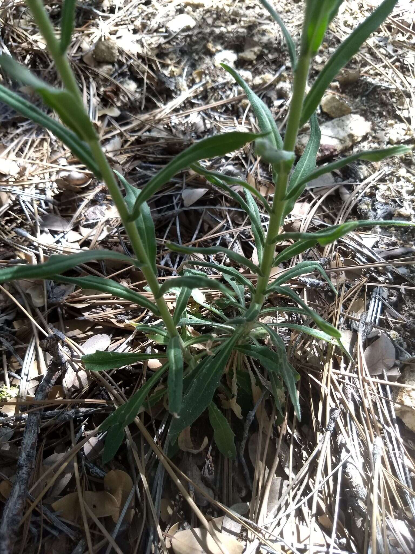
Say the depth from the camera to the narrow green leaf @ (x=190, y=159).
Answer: 20.1 cm.
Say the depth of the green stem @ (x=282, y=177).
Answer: 22.8 cm.
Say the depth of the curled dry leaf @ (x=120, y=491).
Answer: 28.7 cm.
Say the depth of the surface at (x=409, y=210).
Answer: 39.9 cm.
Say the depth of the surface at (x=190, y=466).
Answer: 30.4 cm.
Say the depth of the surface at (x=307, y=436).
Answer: 31.2 cm.
